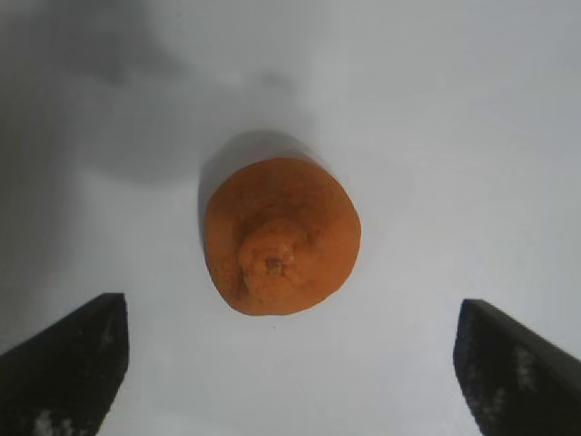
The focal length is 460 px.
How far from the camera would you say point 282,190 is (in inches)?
9.98

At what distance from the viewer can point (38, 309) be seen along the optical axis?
30.1 centimetres

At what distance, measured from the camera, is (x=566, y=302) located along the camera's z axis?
278 mm

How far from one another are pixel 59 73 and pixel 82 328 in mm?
253

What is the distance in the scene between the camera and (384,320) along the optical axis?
0.938 ft

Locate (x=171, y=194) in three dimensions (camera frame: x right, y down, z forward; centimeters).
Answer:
(-7.7, -0.8, 29.4)

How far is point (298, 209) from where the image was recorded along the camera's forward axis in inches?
9.70

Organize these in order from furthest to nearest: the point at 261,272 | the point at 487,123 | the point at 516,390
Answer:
the point at 487,123
the point at 261,272
the point at 516,390

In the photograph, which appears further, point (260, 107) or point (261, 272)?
point (260, 107)

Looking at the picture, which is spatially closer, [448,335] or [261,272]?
[261,272]

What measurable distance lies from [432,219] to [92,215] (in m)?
0.21

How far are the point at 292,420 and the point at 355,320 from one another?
7.4cm

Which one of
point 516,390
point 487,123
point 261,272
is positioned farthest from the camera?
point 487,123

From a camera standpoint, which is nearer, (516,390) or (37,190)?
(516,390)

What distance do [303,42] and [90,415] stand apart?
0.797ft

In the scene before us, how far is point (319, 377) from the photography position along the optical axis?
0.29 m

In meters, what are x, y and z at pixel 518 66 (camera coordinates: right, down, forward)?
(0.134, -0.084, 0.279)

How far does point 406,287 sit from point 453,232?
0.04 m

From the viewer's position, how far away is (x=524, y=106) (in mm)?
279

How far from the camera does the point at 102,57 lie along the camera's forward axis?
297 mm

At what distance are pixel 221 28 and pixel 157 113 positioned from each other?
0.217 ft

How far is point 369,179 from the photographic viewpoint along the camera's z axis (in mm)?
286

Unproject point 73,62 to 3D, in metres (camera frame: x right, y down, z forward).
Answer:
(-0.139, -0.092, 0.298)
